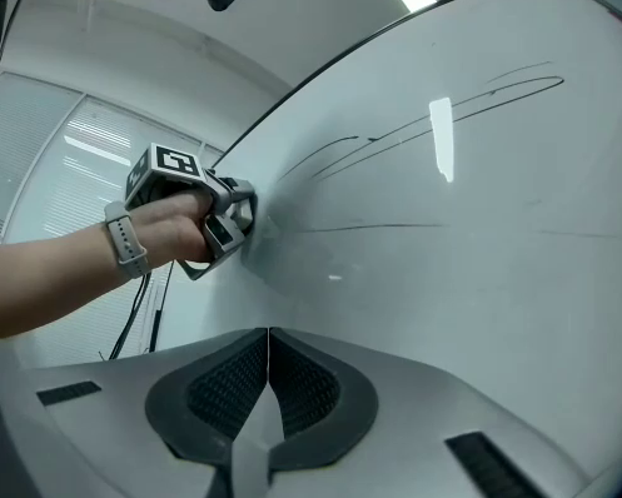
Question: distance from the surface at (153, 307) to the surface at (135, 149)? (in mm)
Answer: 1030 millimetres

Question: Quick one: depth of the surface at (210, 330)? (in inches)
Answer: 11 inches

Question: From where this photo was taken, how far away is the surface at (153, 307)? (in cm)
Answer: 85 centimetres

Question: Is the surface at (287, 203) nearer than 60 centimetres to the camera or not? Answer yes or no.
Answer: yes

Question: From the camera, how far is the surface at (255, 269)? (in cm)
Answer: 25 centimetres

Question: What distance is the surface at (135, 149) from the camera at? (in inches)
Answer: 31 inches

